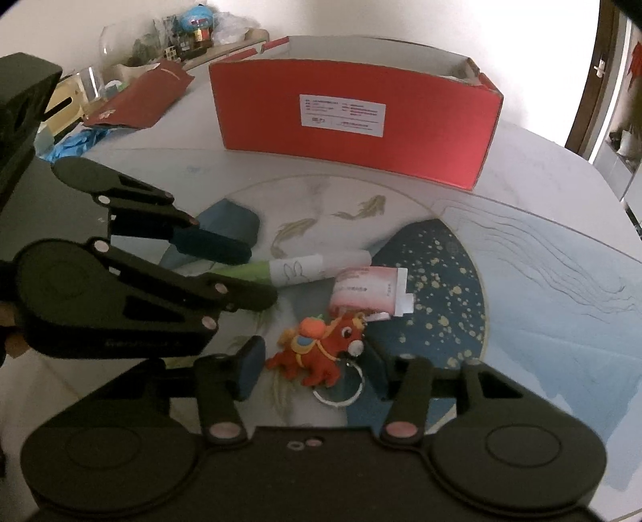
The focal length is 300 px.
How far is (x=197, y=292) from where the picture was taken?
0.410 ft

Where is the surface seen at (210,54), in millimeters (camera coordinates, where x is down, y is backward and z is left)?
(-706, -726, 337)

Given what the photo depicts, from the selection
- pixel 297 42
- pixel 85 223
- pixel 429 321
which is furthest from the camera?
pixel 297 42

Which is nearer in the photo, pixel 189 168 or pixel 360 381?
pixel 360 381

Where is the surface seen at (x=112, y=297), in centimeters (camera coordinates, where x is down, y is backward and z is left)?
(0.8, -8.9, 7.3)

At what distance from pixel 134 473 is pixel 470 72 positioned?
44.6cm

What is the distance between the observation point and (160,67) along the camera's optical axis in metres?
0.460

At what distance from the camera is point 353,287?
170 millimetres

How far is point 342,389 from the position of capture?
15.4cm

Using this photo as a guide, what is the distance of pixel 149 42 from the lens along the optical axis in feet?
2.167

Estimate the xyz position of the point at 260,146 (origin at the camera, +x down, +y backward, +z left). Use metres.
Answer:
(-0.141, -0.305, 0.061)

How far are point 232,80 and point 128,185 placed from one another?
6.53 inches

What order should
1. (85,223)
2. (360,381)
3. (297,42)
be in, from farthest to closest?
(297,42)
(360,381)
(85,223)

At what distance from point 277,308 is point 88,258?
0.119m

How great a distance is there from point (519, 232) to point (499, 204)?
0.040 m

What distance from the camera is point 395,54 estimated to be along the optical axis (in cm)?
33.2

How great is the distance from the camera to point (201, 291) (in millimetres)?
128

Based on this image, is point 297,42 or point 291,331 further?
point 297,42

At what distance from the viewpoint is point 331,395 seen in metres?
0.153

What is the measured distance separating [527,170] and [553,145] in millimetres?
183

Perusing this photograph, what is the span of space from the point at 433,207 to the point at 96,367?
0.298m

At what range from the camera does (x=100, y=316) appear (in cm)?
8.0
